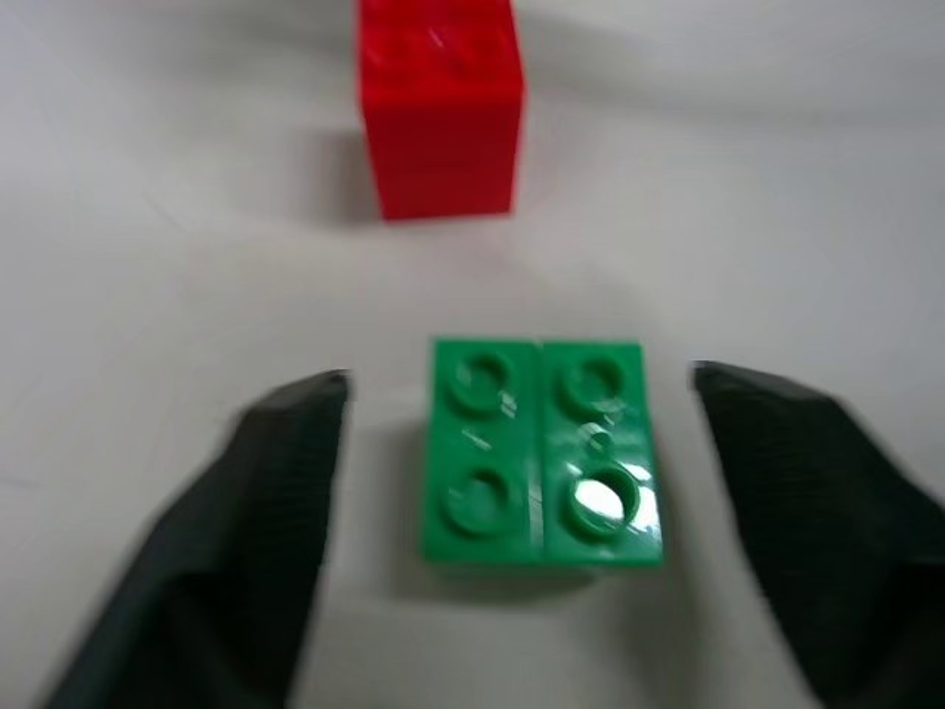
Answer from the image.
the green cube at (x=542, y=471) grip opening ... 1.3 in
